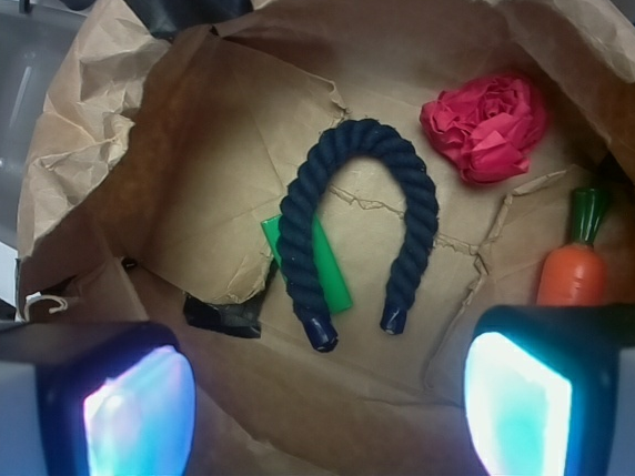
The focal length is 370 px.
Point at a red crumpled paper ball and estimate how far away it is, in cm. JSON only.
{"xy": [484, 128], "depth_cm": 15.7}
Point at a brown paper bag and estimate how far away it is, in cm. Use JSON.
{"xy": [106, 143], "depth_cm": 12.9}
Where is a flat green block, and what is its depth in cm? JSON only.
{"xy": [328, 271], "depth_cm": 19.9}
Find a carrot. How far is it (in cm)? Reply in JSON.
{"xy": [573, 269], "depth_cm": 17.9}
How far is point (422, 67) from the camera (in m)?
0.202
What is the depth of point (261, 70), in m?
0.216
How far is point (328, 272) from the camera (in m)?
0.199
